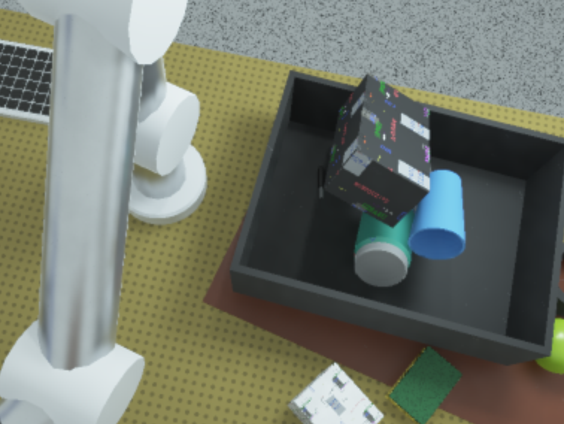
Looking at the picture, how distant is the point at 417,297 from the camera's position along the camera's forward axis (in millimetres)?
794

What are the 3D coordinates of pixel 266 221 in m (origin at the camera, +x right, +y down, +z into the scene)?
(-0.024, 0.015, 0.825)

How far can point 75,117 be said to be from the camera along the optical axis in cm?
47.9

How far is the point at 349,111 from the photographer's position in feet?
2.412

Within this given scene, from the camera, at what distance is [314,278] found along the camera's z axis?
0.797 m

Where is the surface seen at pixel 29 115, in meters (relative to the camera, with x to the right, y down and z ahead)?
(-0.393, -0.149, 0.860)

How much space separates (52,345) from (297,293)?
297mm

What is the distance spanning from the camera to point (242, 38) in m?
1.755

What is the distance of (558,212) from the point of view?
0.727m

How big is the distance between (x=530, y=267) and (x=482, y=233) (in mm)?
94

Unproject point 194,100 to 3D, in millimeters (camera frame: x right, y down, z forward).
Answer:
(-103, -130, 658)

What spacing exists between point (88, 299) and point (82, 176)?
0.120m

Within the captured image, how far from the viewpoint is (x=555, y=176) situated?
76.8 cm

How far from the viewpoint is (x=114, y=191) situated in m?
0.509

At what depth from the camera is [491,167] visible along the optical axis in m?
0.864
